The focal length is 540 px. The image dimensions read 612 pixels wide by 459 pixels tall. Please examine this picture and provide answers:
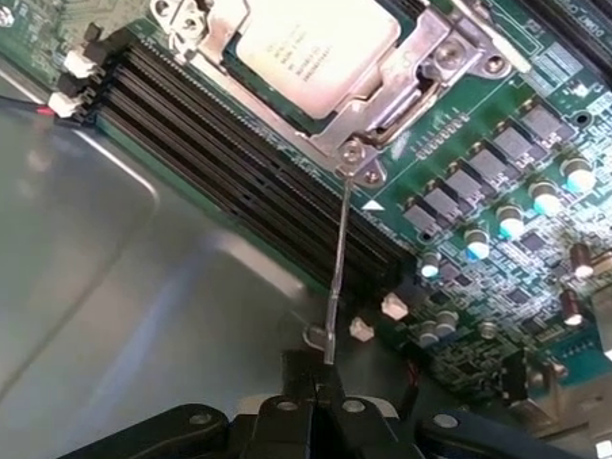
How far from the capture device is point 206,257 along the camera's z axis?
221 millimetres

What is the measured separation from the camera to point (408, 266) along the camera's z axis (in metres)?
0.211

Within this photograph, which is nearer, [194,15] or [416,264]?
[194,15]

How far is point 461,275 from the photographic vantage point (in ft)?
0.715

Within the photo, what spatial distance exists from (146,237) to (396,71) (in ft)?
0.368

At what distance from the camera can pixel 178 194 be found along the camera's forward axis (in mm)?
226

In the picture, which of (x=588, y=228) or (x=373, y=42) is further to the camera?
(x=588, y=228)

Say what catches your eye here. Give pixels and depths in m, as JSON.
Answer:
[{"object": "cpu", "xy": [316, 30], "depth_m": 0.164}, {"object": "green motherboard", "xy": [512, 77], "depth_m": 0.167}]

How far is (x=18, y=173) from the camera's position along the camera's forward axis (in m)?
0.186

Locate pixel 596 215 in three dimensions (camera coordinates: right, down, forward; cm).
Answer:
(9.9, -0.5, 18.8)

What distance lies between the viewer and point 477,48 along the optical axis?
0.524 feet

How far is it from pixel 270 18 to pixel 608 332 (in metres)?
0.155

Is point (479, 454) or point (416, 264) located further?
point (416, 264)

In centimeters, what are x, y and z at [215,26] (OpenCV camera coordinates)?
(-3.0, -6.7, 17.2)

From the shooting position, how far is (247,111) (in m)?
0.197

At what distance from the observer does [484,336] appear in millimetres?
231

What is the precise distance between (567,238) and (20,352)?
0.186m

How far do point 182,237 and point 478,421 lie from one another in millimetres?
144
